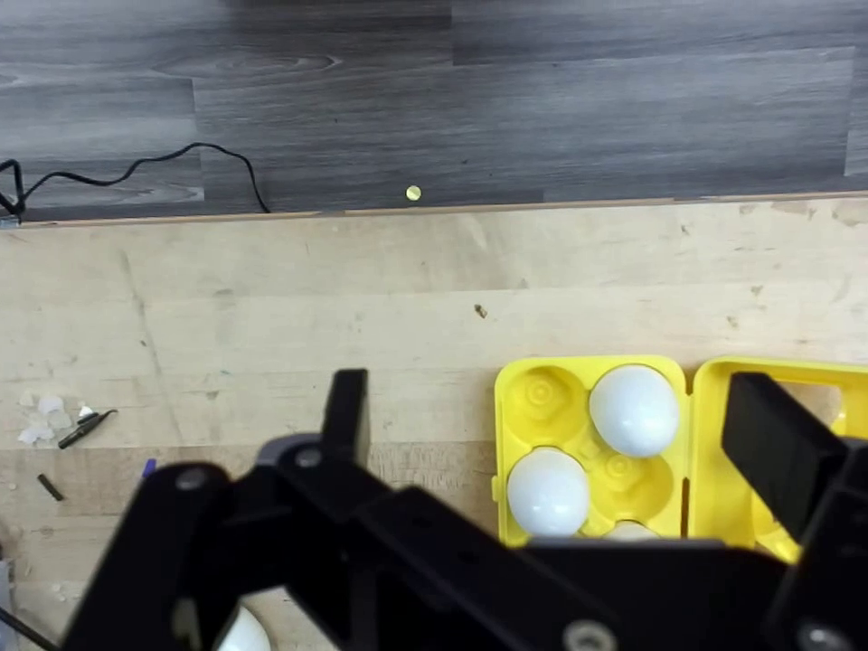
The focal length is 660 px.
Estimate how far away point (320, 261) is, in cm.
38.2
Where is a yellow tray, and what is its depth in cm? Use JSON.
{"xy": [630, 484], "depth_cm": 38.1}
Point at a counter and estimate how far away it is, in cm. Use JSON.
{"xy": [203, 317], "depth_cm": 39.3}
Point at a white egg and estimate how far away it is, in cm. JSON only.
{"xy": [636, 410], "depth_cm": 33.8}
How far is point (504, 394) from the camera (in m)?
0.364
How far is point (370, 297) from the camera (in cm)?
38.5
